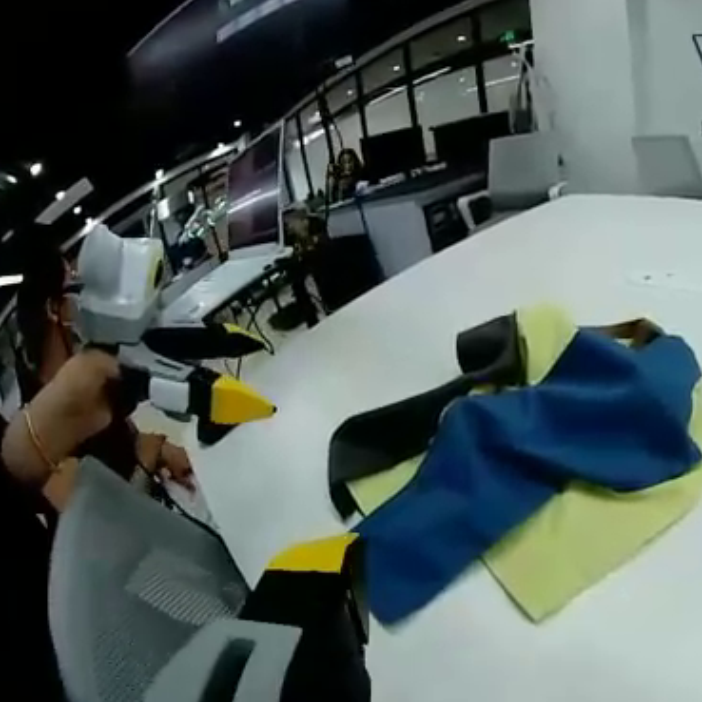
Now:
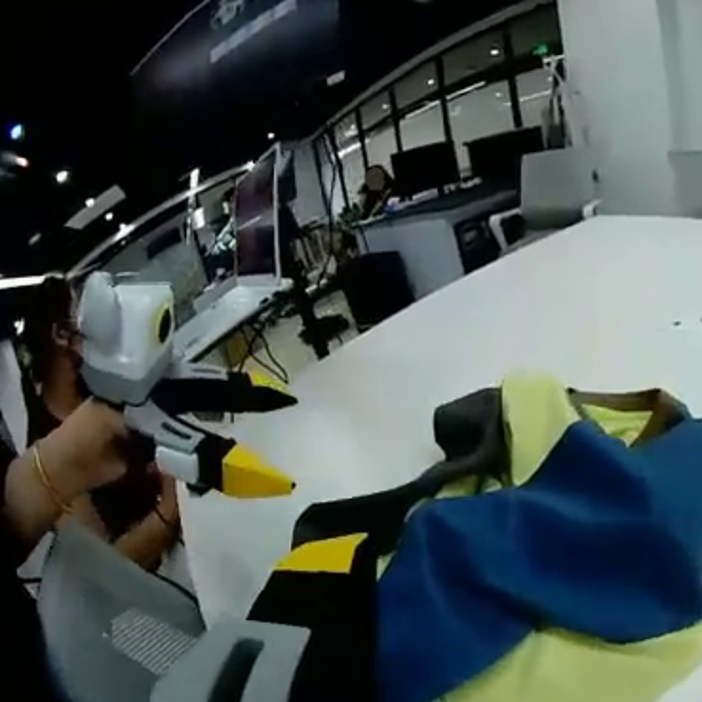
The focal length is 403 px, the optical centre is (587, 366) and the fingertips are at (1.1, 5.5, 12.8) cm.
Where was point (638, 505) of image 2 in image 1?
[634, 384]
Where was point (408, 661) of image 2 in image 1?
[452, 525]
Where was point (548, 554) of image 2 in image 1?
[567, 427]
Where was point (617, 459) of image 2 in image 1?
[617, 353]
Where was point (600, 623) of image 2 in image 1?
[613, 474]
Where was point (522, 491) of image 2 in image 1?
[538, 387]
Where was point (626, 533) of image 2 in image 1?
[627, 404]
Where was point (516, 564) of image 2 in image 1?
[541, 435]
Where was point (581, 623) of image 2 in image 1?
[597, 475]
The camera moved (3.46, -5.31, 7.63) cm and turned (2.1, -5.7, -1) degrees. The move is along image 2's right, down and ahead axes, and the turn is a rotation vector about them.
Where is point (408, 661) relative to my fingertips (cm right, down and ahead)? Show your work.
In image 1: (452, 525)
Lens distortion: too large to triangulate
Estimated depth ≈ 16.0 cm
Right of the camera ≈ -9.8 cm
Down from the camera ≈ 16.1 cm
From the fingertips = (right, down, depth) - fingertips = (-9.8, 16.1, 16.0) - (1.1, 5.5, 12.8) = (-10.9, 10.6, 3.2) cm
Would the fingertips close on that exact spot? no
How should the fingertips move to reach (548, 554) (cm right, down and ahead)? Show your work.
In image 1: (567, 427)
Lens distortion: too large to triangulate
Estimated depth ≈ 21.4 cm
Right of the camera ≈ -2.2 cm
Down from the camera ≈ 10.9 cm
From the fingertips = (right, down, depth) - fingertips = (-2.2, 10.9, 21.4) - (1.1, 5.5, 12.8) = (-3.3, 5.4, 8.6) cm
Would the fingertips close on that exact spot? no
